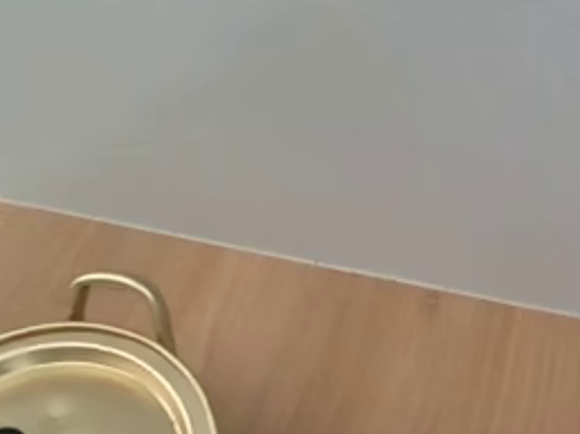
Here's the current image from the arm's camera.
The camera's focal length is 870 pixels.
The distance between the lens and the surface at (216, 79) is 45.1 cm.
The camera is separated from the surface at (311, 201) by 49.4 cm.
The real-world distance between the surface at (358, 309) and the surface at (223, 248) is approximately 10.1 cm.
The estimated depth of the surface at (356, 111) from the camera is 42.9 cm.
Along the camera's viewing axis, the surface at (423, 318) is 49.4 cm out.
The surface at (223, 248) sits 55.7 cm from the camera.
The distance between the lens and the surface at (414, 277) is 50.9 cm.
